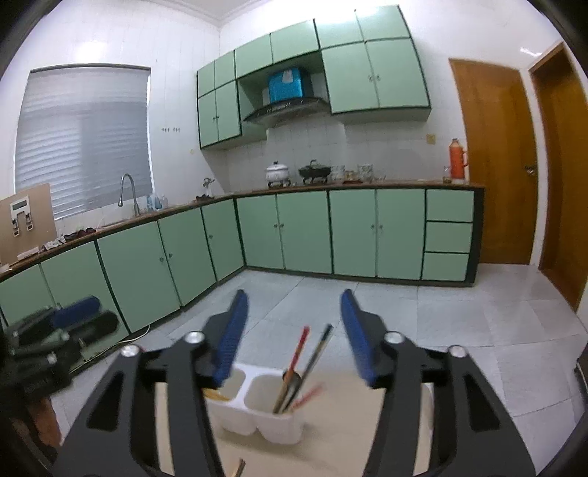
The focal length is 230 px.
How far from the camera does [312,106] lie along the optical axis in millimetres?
1726

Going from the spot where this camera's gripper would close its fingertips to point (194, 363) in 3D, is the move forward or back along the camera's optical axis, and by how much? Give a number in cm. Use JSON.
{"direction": "back", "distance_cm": 6.0}

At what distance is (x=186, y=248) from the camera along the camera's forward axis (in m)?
1.617

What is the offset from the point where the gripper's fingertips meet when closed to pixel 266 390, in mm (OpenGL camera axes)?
(-42, -183, -145)

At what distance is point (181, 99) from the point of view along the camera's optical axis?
1.928 meters

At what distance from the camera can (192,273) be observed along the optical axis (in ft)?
5.478

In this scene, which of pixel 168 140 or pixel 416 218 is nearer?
pixel 416 218

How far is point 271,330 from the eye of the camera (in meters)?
1.328

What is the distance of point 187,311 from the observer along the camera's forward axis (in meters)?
1.584

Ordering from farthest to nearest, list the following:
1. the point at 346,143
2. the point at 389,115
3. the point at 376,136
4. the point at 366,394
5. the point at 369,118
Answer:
the point at 346,143, the point at 376,136, the point at 369,118, the point at 389,115, the point at 366,394

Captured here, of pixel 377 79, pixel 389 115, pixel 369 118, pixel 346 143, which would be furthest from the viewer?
pixel 346 143

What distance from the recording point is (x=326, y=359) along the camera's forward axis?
1.040 metres

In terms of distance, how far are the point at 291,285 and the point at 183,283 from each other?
897 mm

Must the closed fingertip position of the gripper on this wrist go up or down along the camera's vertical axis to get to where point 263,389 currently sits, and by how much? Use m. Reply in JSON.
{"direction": "down", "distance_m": 0.179}

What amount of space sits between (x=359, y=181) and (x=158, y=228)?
1530 mm

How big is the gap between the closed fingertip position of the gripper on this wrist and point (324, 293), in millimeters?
1623

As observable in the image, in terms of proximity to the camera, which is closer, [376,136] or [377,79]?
[377,79]

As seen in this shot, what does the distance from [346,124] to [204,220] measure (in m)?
1.562

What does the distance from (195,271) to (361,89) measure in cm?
195.5

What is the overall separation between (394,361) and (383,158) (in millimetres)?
2141

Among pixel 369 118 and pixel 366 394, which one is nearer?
pixel 366 394

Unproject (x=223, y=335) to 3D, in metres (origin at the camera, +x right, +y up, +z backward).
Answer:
(-0.030, -0.041, -0.087)

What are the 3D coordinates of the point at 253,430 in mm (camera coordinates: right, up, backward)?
(-69, -318, -272)

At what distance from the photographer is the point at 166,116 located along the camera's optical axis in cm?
181.6

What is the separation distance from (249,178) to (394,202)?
69.34 inches

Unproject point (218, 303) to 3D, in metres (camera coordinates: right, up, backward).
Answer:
(-0.605, -0.508, -1.677)

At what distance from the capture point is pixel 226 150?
2651mm
